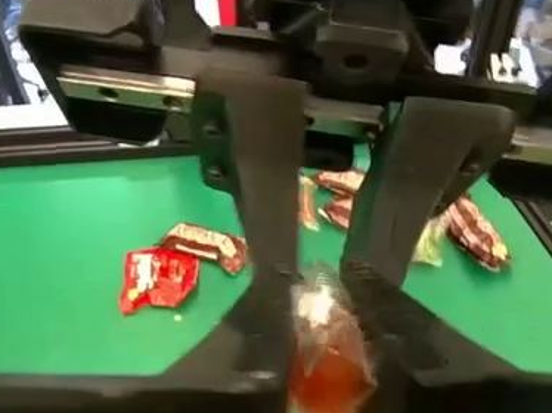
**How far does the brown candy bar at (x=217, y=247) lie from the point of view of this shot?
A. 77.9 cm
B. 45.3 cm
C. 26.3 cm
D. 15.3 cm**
B

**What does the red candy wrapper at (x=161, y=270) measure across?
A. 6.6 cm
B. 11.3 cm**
A

